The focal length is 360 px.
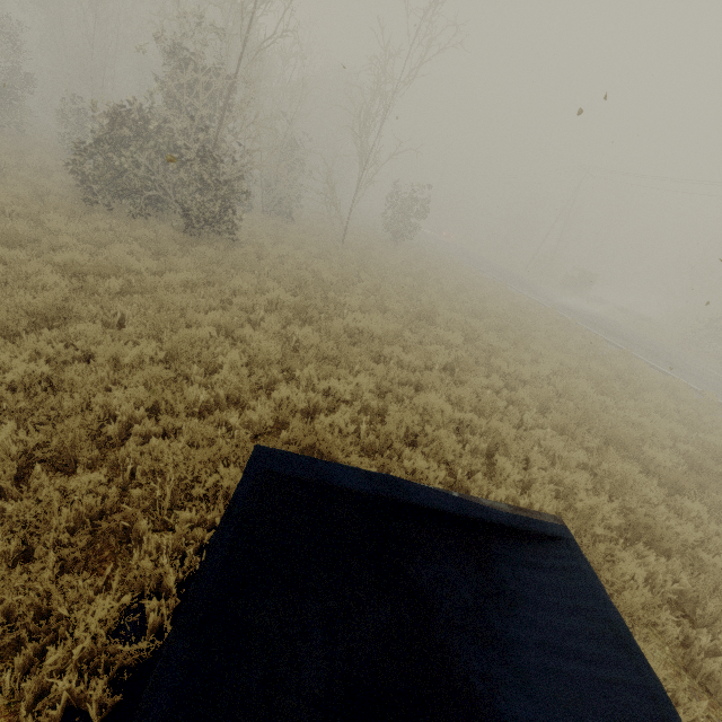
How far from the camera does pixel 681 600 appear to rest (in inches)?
189

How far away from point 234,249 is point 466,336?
30.9ft

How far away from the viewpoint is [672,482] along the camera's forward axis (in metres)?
6.88

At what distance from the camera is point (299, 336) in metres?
7.70

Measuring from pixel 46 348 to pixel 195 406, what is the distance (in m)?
2.07

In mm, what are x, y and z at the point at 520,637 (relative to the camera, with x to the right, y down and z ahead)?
(1097, 1903, 2480)

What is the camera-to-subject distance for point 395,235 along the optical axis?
27.1 metres

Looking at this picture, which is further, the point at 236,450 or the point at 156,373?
the point at 156,373

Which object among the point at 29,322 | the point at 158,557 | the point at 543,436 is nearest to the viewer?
the point at 158,557

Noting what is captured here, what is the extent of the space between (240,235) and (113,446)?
39.0 feet

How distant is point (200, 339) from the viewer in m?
6.32

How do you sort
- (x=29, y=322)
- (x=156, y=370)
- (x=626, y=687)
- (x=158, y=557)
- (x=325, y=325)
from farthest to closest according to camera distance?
(x=325, y=325)
(x=29, y=322)
(x=156, y=370)
(x=158, y=557)
(x=626, y=687)

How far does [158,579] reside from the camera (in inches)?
123

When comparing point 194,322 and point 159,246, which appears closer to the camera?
point 194,322

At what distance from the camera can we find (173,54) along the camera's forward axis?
11.6m

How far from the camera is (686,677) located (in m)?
3.92

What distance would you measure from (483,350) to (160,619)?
10590 millimetres

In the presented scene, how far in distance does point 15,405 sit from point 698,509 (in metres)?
9.91

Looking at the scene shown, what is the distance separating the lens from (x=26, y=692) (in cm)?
247

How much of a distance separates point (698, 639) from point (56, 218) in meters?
15.5

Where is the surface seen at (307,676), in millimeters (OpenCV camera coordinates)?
(-292, 1719, 1968)
